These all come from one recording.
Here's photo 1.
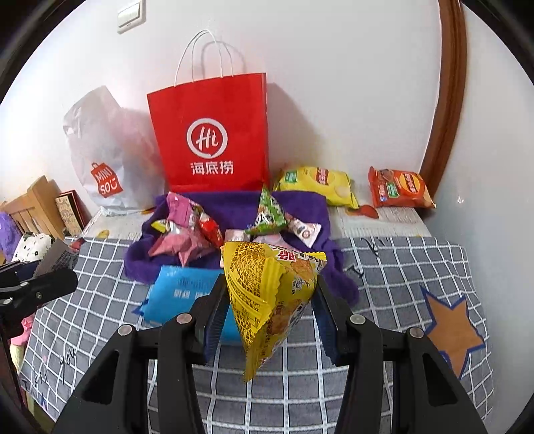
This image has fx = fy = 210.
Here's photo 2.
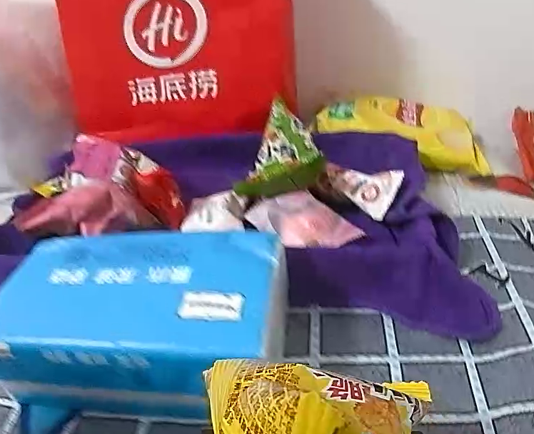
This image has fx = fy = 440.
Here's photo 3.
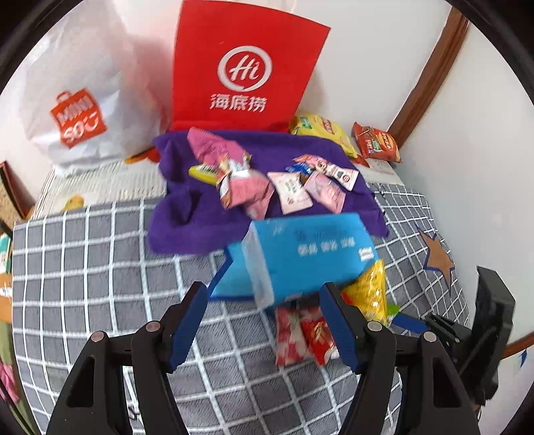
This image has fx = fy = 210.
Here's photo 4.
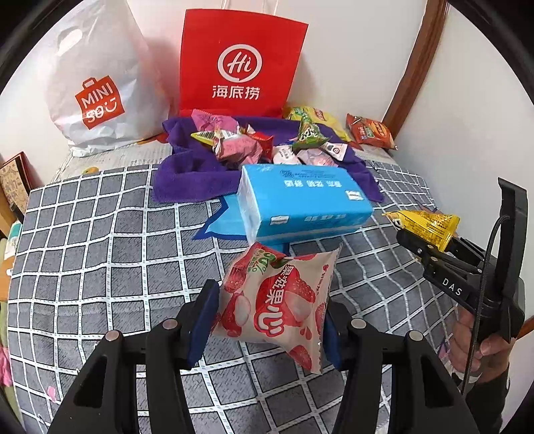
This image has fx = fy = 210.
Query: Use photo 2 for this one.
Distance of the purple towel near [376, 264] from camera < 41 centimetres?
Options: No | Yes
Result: Yes
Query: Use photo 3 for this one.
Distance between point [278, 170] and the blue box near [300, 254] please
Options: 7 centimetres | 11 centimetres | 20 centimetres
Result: 20 centimetres
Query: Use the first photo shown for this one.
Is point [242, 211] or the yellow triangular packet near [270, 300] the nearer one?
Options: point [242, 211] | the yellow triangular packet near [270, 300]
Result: the yellow triangular packet near [270, 300]
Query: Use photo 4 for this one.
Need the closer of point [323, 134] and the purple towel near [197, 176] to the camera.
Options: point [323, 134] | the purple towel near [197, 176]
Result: the purple towel near [197, 176]
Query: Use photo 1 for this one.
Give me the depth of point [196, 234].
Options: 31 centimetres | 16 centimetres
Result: 31 centimetres
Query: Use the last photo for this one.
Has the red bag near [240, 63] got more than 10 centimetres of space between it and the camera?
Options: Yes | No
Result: Yes
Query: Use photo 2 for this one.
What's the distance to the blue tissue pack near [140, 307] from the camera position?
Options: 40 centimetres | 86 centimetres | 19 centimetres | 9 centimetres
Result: 19 centimetres
